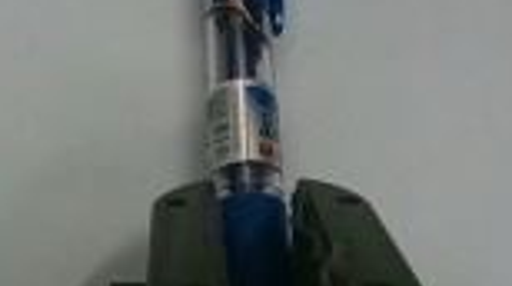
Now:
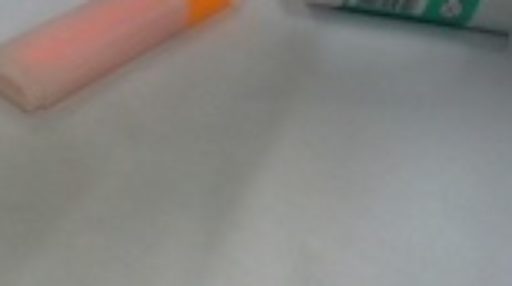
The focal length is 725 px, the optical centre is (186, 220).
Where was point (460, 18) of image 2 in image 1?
out of view
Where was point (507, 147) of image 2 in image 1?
out of view
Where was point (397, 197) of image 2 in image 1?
out of view
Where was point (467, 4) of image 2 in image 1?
out of view
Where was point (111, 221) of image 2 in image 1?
out of view
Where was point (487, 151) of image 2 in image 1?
out of view
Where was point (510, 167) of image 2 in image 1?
out of view
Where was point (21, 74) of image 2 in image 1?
out of view
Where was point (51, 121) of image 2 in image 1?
out of view
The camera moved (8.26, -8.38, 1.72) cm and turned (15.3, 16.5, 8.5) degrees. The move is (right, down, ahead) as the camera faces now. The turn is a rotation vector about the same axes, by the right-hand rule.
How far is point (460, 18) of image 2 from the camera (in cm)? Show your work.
Same point in image 1: out of view, so can't triangulate
Depth by eye ≈ 31.2 cm
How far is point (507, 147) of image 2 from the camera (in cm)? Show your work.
Same point in image 1: out of view, so can't triangulate
Depth by eye ≈ 26.9 cm
